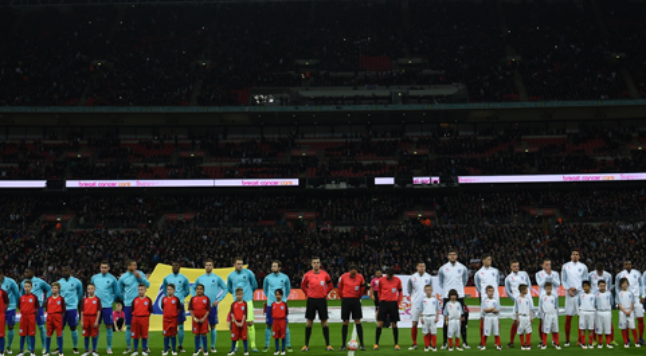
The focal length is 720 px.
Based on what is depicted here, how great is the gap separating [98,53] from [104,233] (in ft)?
57.6

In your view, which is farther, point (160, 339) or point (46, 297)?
point (160, 339)

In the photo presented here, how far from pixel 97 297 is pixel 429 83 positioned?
39930mm

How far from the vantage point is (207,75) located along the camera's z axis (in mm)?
55217

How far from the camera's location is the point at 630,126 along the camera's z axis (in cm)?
5338

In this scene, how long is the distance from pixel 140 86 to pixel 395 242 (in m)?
23.5

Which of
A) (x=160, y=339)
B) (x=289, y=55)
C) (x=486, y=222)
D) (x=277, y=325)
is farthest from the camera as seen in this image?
(x=289, y=55)

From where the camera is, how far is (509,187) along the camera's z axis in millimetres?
49679

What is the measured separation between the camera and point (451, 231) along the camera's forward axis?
4405cm

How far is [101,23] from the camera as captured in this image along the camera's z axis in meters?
59.2

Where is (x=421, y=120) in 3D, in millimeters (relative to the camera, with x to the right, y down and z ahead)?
(7382, -4348, 53425)

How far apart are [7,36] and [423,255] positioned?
130 feet

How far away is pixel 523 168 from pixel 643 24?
752 inches

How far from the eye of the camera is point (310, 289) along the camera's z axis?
1623cm

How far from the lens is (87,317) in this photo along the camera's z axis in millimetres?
16242

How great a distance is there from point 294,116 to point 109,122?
14161mm

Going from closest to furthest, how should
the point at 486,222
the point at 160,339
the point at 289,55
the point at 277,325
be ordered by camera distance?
the point at 277,325, the point at 160,339, the point at 486,222, the point at 289,55

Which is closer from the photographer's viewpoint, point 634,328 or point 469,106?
point 634,328

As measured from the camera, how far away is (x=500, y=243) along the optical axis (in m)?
41.7

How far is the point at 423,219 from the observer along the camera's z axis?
157 feet

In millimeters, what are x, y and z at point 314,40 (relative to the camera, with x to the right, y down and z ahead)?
(-630, -11111, 57684)

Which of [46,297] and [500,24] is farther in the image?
[500,24]

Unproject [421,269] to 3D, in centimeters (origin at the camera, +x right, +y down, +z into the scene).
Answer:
(225, 208, 1646)
